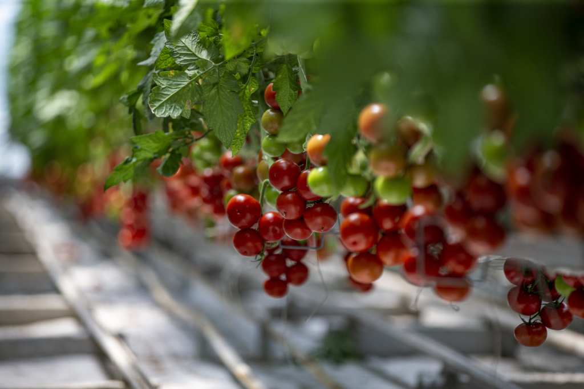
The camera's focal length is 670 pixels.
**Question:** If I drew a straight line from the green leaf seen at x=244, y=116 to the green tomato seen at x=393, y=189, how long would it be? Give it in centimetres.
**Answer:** 23.7

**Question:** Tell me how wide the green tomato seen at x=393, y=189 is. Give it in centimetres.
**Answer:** 3.1

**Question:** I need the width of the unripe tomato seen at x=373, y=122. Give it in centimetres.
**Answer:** 2.8

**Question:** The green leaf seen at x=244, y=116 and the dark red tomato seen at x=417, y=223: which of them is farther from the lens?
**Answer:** green leaf

